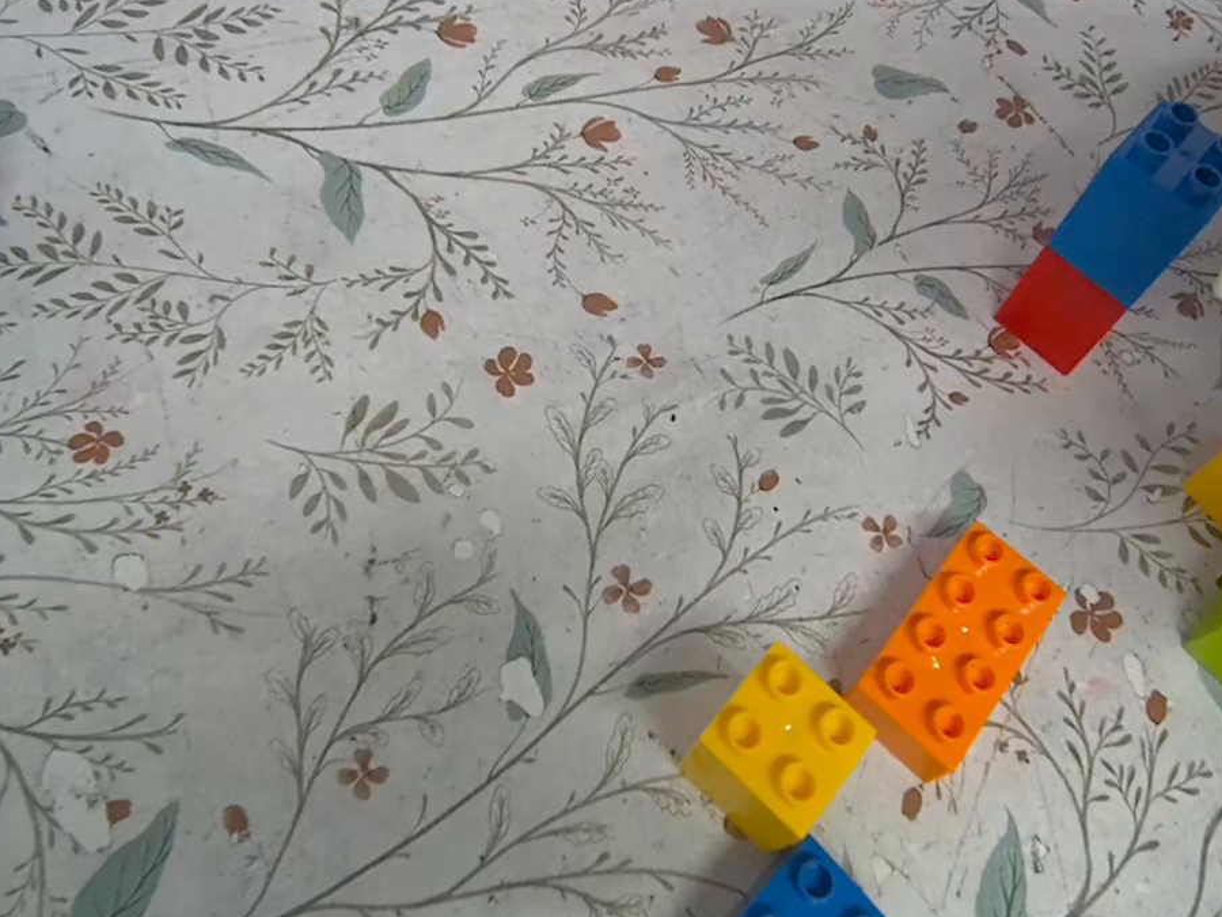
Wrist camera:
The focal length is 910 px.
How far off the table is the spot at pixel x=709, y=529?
about 0.0 centimetres

